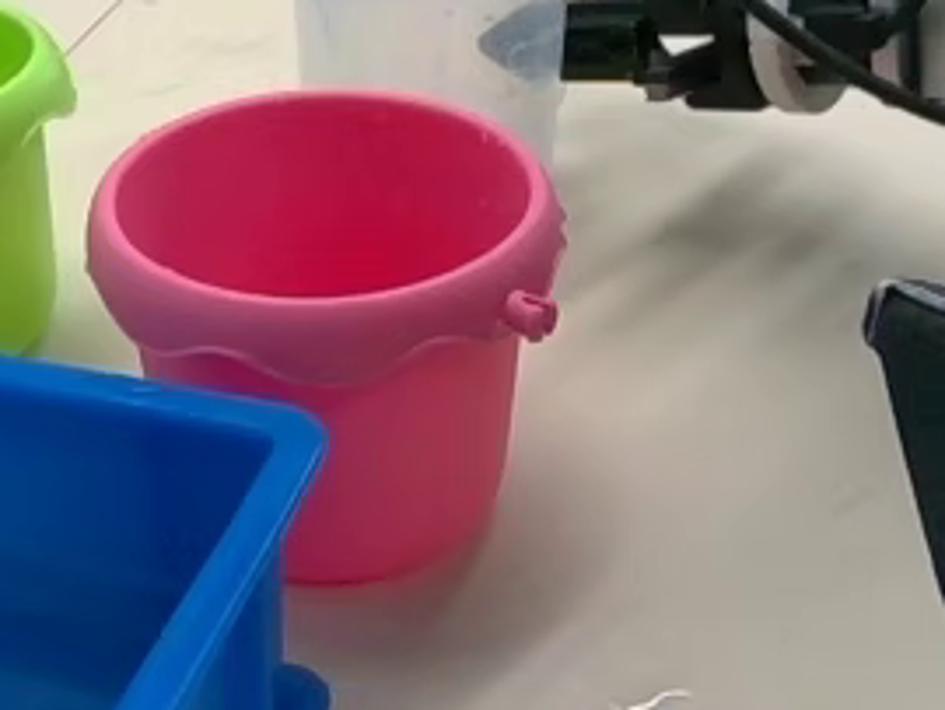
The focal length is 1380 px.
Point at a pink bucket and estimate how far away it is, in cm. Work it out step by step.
Location: (327, 253)
Edge pixels: (228, 106), (496, 486)
Span in pixels = √((496 - 228)² + (486 - 106)²) = 465 px
True span ≈ 12.9 cm
Depth = focal length × true span / span in pixels = 1380 × 12.9 / 465 = 38.3 cm
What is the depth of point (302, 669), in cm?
31.2
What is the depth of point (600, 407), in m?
0.412
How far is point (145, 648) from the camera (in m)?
0.311
